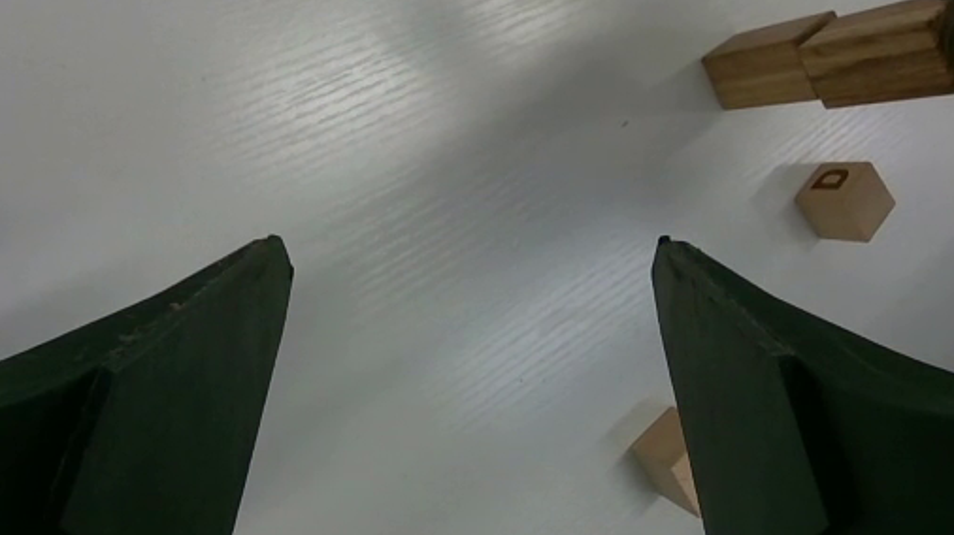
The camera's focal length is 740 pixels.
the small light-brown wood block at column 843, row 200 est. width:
1.6 in
